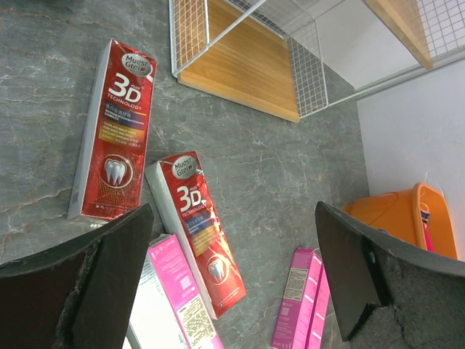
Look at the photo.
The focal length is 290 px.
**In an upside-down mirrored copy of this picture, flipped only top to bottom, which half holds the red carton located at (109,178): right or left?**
Left.

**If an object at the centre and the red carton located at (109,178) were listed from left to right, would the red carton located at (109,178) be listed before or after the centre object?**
Before.

